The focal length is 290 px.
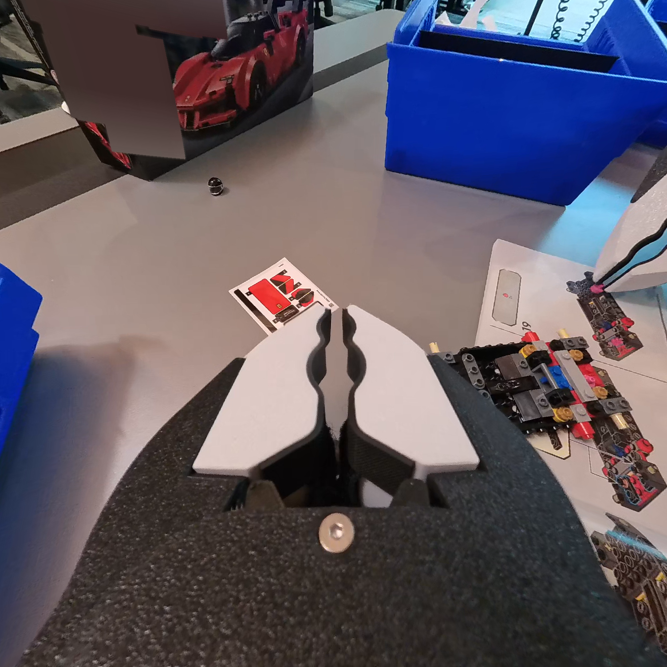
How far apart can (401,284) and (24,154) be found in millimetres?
417

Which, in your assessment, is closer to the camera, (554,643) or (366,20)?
(554,643)

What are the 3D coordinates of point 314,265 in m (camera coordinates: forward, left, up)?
(0.237, 0.015, 0.054)

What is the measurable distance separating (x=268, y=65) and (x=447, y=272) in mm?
310

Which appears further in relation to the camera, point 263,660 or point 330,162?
point 330,162

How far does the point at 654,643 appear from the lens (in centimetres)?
11.2

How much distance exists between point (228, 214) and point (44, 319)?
6.13 inches

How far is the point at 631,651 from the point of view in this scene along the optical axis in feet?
0.132

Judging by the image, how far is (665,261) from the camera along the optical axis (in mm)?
187

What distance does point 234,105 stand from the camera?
0.316 meters

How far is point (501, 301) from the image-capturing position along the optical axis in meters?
0.219

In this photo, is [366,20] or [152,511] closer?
[152,511]

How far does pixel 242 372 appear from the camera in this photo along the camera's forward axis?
3.58 inches

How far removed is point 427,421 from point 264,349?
0.057 metres

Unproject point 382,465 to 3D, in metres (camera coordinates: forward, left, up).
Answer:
(0.069, -0.012, -0.031)

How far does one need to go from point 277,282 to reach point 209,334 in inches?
2.49

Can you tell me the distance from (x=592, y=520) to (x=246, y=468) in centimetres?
16.7

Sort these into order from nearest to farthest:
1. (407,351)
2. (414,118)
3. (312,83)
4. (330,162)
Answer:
1. (407,351)
2. (414,118)
3. (330,162)
4. (312,83)

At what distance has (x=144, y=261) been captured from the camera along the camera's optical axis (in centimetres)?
23.5

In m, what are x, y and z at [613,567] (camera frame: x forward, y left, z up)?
(0.122, -0.117, -0.098)

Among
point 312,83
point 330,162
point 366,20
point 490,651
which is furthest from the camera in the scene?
point 366,20

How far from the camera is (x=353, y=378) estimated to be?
112mm

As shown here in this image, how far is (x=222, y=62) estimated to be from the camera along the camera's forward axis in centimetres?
28.1
